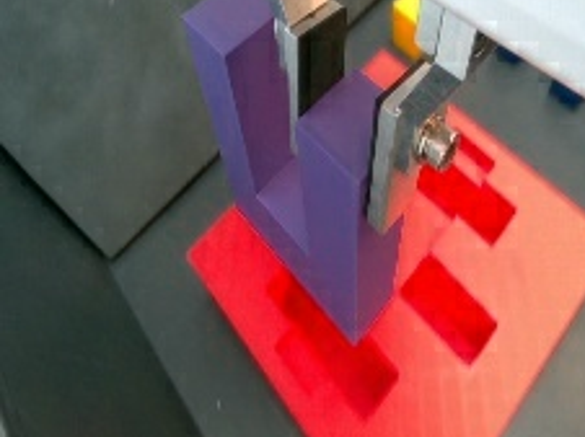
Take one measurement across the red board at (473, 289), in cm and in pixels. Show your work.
Actual size ≈ 24.1 cm
Edges: (291, 413), (584, 215)
Apparent size = √((584 − 291)² + (413 − 215)²) = 354 px
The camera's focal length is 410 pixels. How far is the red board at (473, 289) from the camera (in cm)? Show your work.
Distance = focal length × actual size / apparent size = 410 × 24.1 / 354 = 27.9 cm
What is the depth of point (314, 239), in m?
0.183
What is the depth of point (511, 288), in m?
0.285
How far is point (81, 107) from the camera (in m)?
0.361
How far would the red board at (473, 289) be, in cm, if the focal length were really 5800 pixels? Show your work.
Distance = focal length × actual size / apparent size = 5800 × 24.1 / 354 = 394.9 cm
